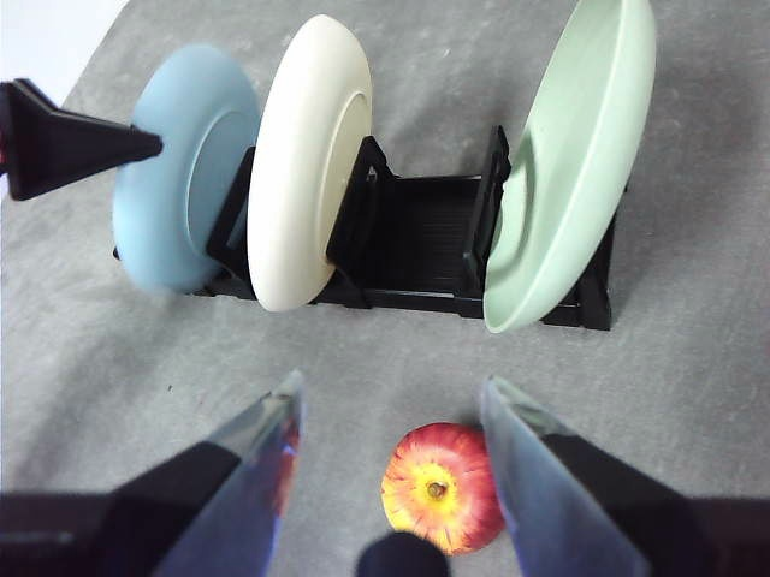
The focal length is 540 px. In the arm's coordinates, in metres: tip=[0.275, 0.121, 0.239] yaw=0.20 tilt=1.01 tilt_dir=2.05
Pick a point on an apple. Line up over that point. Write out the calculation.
Apple: at (439, 495)
Spot straight below the gripper: (543, 535)
Gap right in the picture ≈ -0.043 m
Gap up in the picture ≈ 0.013 m
Picture right, in the arm's axes = (cos(yaw), sin(yaw)) = (cos(0.20), sin(0.20)) = (0.980, 0.199)
Picture up, in the arm's axes = (-sin(yaw), cos(yaw)) = (-0.199, 0.980)
Move = gap right × picture right + gap up × picture up = -0.043 × (0.980, 0.199) + 0.013 × (-0.199, 0.980) = (-0.045, 0.004) m
Target = tip + move = (0.275, 0.121) + (-0.045, 0.004) = (0.230, 0.125) m
Distance to move = √((-0.045)² + 0.004²) = 0.045 m
Lined up already (within 0.02 m)? 0.045 ≥ 0.02, so no
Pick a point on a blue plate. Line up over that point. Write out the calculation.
Blue plate: at (196, 102)
Spot straight below the gripper: (543, 535)
Gap right in the picture ≈ -0.171 m
Gap up in the picture ≈ 0.255 m
Picture right, in the arm's axes = (cos(yaw), sin(yaw)) = (cos(0.20), sin(0.20)) = (0.980, 0.199)
Picture up, in the arm's axes = (-sin(yaw), cos(yaw)) = (-0.199, 0.980)
Move = gap right × picture right + gap up × picture up = -0.171 × (0.980, 0.199) + 0.255 × (-0.199, 0.980) = (-0.218, 0.216) m
Target = tip + move = (0.275, 0.121) + (-0.218, 0.216) = (0.057, 0.337) m
Distance to move = √((-0.218)² + 0.216²) = 0.307 m
Lined up already (within 0.02 m)? 0.307 ≥ 0.02, so no
